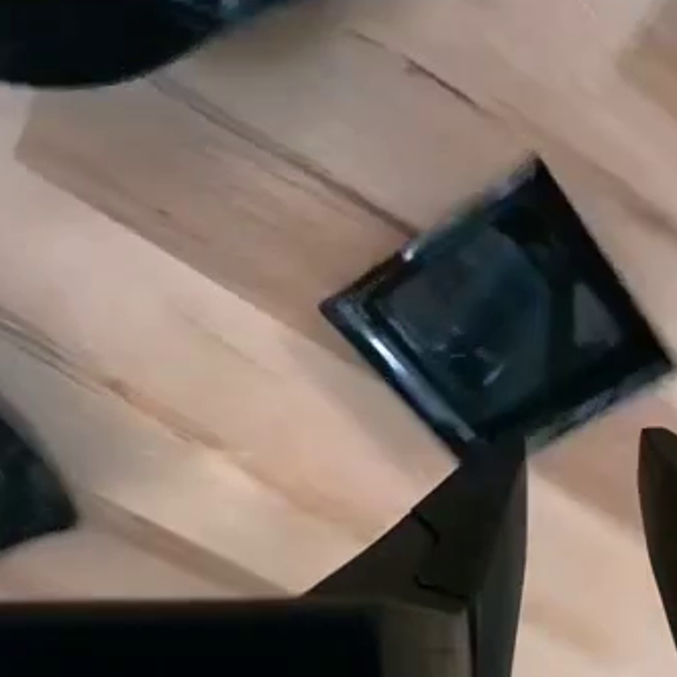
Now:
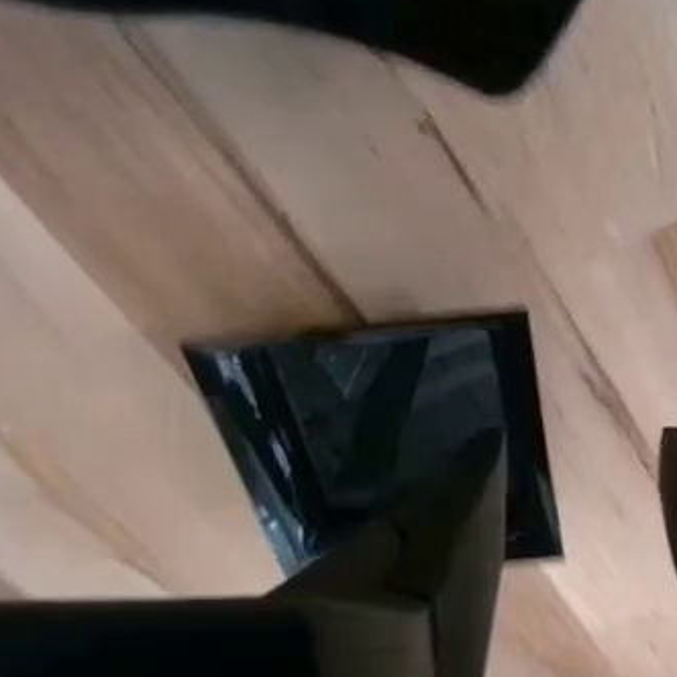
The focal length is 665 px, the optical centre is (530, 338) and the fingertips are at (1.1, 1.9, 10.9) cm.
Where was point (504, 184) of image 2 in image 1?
[493, 86]
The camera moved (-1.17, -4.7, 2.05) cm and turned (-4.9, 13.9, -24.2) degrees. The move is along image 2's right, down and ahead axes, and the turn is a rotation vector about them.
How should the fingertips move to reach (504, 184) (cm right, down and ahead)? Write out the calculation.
In image 1: (493, 86)
Lens distortion: small
With the camera's turn undone = (493, 86) rotated by (4.9, -13.9, 24.2) degrees = (455, -14)
Shift in y = -14 − 184 = -198 px
Pixels from centre = -14 − 338 = -352 px
Depth = (focal length × move down − pixels from centre × move ahead) ÷ shift = (665 × (-4.7) − (-352) × 2.05) ÷ (-198) = (-3125.5 − (-721.6)) ÷ (-198) = -2403.9 ÷ (-198) = 12.1 cm
Right of the camera = (x − centre x) × depth ÷ focal length = (504 − 530) × 12.1 ÷ 665 = -0.5 cm
Down from the camera = (y − centre y) × depth ÷ focal length = (184 − 338) × 12.1 ÷ 665 = -2.8 cm
From the fingertips = (right, down, depth) − fingertips = (-0.5, -2.8, 12.1) − (1.1, 1.9, 10.9) = (-1.6, -4.7, 1.2) cm
Between the fingers? no
